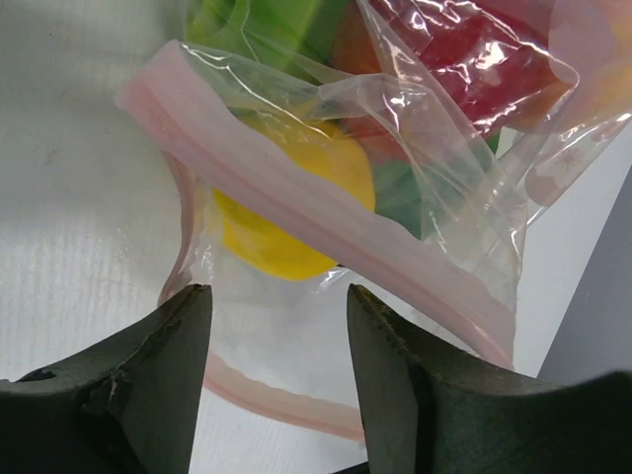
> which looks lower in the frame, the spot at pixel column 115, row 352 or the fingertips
The spot at pixel column 115, row 352 is lower in the frame.
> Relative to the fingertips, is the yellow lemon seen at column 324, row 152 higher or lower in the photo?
In the photo, the yellow lemon seen at column 324, row 152 appears higher than the fingertips.
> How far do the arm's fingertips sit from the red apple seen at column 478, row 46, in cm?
I'd put it at 15.2 centimetres.
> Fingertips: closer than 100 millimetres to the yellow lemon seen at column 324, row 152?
yes
